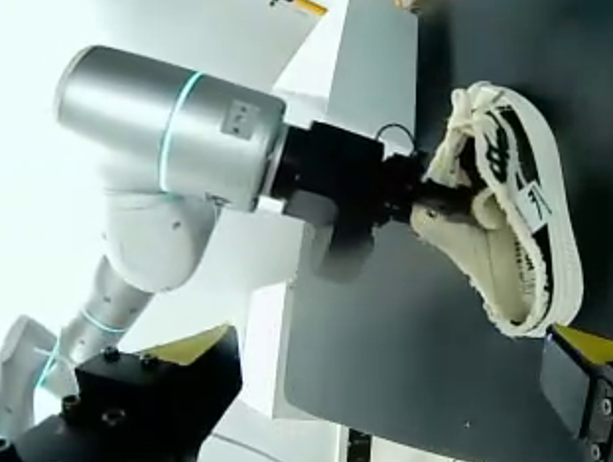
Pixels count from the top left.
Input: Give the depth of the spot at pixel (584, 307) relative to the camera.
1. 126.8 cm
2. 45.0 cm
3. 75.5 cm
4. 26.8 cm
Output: 4. 26.8 cm
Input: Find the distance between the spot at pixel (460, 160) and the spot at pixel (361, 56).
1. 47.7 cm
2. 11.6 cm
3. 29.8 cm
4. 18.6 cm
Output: 3. 29.8 cm
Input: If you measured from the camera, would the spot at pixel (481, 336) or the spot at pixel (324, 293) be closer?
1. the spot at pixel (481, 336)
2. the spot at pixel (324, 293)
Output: 1. the spot at pixel (481, 336)
